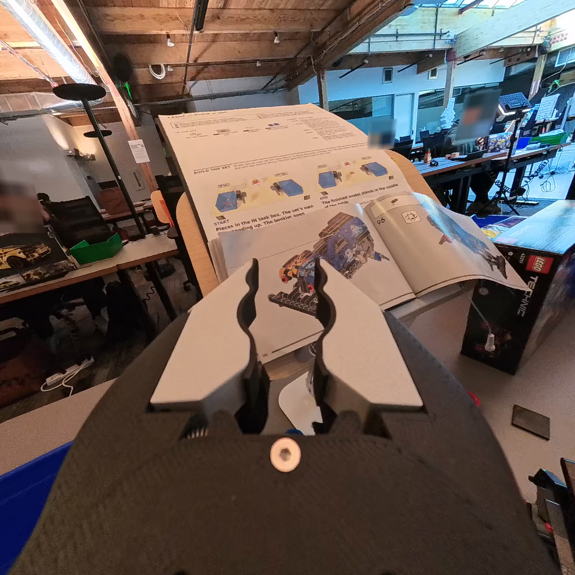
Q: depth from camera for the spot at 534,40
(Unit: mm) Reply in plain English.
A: The spot at 534,40 is at a depth of 4854mm.
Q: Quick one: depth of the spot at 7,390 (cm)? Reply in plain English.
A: In camera coordinates, the spot at 7,390 has a depth of 150.1cm.
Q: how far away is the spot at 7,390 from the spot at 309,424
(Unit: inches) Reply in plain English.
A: The vector from the spot at 309,424 to the spot at 7,390 has a length of 85.5in.
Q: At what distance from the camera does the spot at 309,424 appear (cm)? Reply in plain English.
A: Along the camera's viewing axis, the spot at 309,424 is 33.3cm out.
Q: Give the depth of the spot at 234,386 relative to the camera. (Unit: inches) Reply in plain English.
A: In camera coordinates, the spot at 234,386 has a depth of 2.7in.
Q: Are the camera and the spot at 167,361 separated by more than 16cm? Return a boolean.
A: False
